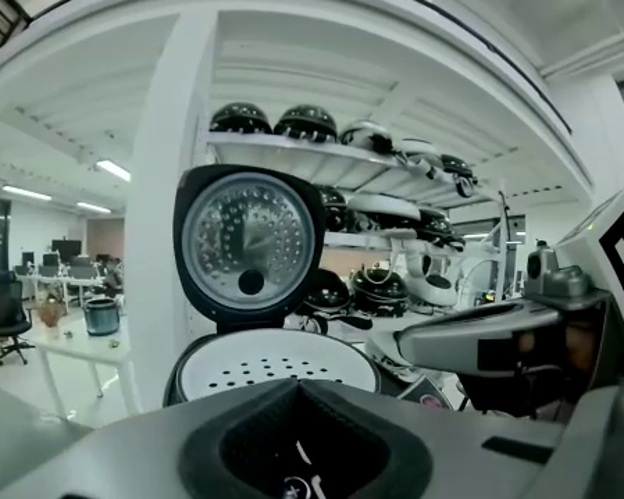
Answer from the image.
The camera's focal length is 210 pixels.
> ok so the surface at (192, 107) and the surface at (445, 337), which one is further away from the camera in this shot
the surface at (192, 107)
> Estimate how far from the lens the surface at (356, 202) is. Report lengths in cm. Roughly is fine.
around 114 cm
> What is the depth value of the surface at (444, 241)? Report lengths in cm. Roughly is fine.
around 107 cm
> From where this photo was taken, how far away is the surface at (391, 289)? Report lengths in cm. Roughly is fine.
around 110 cm
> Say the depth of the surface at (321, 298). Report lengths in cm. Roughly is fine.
around 103 cm
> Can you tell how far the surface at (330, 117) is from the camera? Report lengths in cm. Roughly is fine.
around 95 cm
